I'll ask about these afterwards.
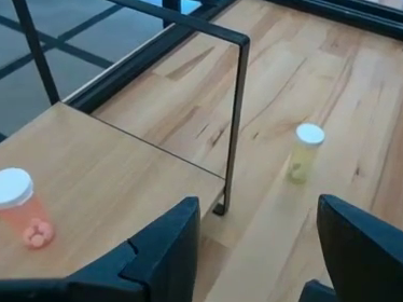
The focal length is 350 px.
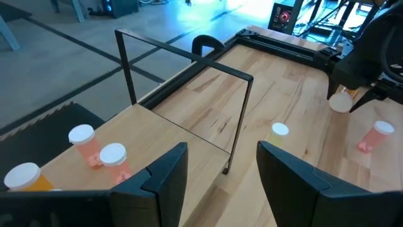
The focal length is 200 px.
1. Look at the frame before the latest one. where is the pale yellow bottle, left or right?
right
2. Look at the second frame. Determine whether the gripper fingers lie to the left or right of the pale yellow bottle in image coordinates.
left
